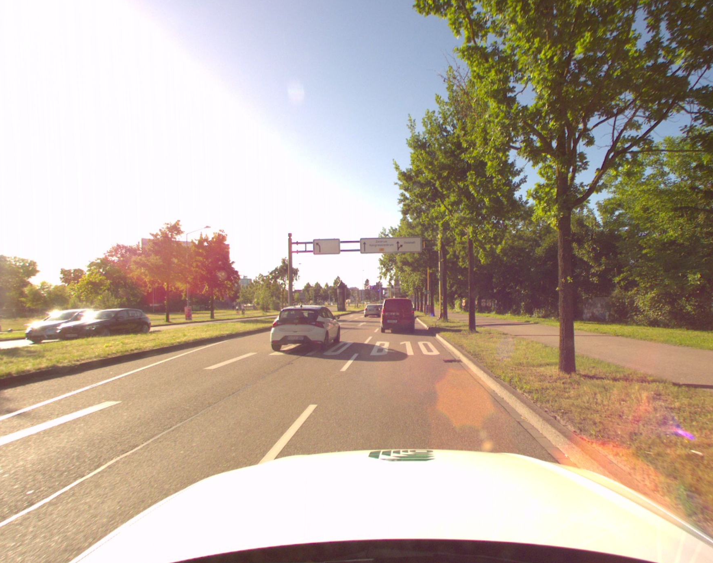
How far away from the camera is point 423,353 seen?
36.8 ft

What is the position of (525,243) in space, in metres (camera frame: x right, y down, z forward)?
(15.04, -3.33, 33.71)

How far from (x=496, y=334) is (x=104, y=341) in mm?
14374

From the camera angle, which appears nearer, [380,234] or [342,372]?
[342,372]

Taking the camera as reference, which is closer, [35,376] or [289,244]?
[35,376]

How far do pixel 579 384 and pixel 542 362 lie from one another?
2.62 meters

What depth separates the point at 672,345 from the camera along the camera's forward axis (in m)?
9.58

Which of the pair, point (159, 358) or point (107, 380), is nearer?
point (107, 380)

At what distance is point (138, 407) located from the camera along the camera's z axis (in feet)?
19.9

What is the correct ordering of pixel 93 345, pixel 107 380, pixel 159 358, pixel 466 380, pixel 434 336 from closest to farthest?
pixel 466 380
pixel 107 380
pixel 159 358
pixel 93 345
pixel 434 336

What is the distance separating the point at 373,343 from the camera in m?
14.3

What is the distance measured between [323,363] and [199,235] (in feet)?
149

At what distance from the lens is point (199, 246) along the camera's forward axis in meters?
50.2

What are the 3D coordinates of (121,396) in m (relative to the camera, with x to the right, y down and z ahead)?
(-3.74, 1.84, 6.71)

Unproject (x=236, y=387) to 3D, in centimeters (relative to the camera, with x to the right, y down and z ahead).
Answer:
(-211, 187, 722)

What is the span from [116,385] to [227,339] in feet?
28.8

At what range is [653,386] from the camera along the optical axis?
220 inches

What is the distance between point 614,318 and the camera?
23590 millimetres

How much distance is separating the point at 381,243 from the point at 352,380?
82.7 ft

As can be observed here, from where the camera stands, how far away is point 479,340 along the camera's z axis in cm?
1309

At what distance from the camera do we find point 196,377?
828cm

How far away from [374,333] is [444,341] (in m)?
5.06

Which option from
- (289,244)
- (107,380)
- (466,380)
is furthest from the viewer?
(289,244)
